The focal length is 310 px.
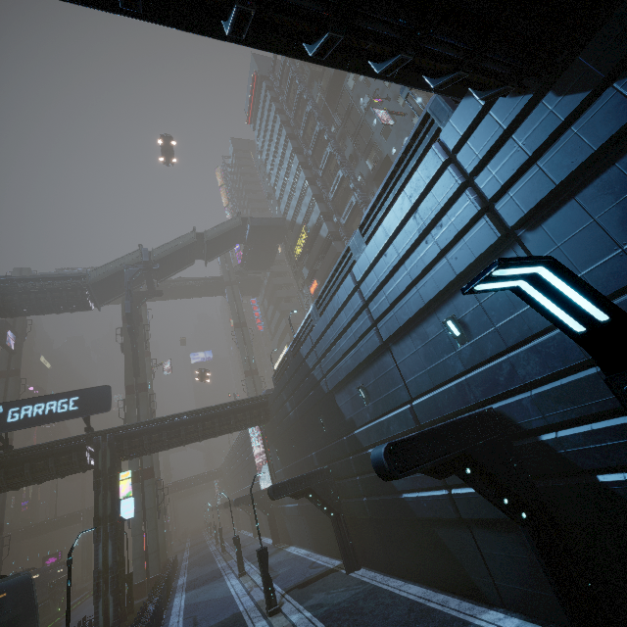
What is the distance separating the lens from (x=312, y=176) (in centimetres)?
3916

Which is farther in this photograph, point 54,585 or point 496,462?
point 54,585

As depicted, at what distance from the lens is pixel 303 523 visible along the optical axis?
78.8 ft

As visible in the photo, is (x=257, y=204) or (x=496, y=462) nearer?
(x=496, y=462)

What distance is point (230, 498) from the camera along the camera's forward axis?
210 ft

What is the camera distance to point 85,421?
72.4 feet

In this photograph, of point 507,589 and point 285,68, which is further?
point 285,68

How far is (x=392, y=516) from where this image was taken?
12.8 m

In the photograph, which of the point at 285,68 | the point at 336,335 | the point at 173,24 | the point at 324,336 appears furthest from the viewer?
the point at 285,68

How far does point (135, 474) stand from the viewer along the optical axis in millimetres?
30953

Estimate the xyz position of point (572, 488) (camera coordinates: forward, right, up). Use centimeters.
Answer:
(667, 551, -372)

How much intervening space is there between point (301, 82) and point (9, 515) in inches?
4635

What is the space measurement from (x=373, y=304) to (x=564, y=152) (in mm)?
7307

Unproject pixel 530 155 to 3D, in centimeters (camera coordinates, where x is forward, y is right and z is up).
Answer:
(671, 465, 339)

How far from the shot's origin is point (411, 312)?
10.5m

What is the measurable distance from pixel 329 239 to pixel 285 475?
24.1 m

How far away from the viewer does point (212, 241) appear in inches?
1687

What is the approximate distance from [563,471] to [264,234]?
46.1 metres

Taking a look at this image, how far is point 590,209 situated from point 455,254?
303 cm

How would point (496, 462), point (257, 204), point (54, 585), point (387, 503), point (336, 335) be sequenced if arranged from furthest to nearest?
1. point (257, 204)
2. point (54, 585)
3. point (336, 335)
4. point (387, 503)
5. point (496, 462)

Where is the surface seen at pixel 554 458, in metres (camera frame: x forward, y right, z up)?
(6.95, 5.33, -3.22)

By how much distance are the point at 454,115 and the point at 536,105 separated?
205cm

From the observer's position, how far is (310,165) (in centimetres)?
3931
